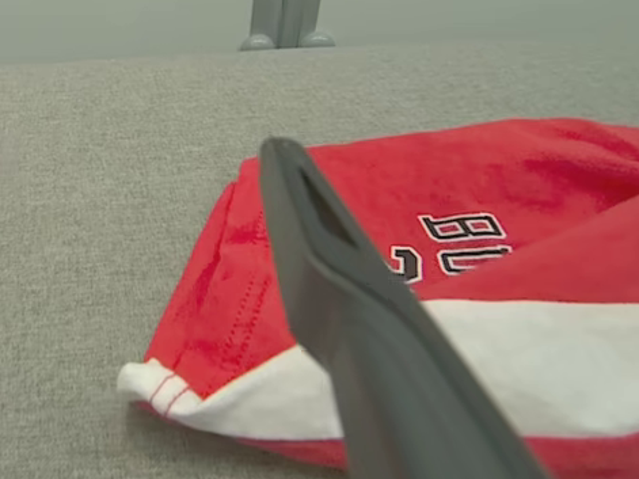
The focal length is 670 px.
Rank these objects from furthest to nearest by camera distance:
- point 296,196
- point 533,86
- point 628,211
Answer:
1. point 533,86
2. point 628,211
3. point 296,196

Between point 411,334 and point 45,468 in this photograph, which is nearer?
point 411,334

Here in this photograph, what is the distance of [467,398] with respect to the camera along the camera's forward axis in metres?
0.075

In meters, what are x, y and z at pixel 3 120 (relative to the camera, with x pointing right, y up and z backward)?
(-0.158, 0.058, -0.311)

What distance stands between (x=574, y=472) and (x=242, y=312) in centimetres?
9.5

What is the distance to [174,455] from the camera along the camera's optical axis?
0.659ft

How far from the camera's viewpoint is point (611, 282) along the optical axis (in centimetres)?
22.8

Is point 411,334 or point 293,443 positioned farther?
point 293,443

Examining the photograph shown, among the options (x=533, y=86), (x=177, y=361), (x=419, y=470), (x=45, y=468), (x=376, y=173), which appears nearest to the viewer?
(x=419, y=470)

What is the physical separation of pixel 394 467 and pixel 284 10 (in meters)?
0.692

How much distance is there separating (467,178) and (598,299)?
67 millimetres

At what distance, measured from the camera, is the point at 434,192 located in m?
0.272

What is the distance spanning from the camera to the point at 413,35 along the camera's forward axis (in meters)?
0.782

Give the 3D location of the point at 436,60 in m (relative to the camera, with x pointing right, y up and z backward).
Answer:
(0.070, 0.110, -0.433)

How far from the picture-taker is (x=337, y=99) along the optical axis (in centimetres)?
37.2

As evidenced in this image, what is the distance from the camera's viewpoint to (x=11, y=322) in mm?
219

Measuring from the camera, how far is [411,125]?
1.176 ft

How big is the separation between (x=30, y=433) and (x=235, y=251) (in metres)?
0.094

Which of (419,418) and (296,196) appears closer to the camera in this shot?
(419,418)

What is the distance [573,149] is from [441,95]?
4.96 inches

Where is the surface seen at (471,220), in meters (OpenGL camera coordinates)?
(0.051, 0.008, -0.262)

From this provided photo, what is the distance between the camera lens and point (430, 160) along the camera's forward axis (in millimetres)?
279
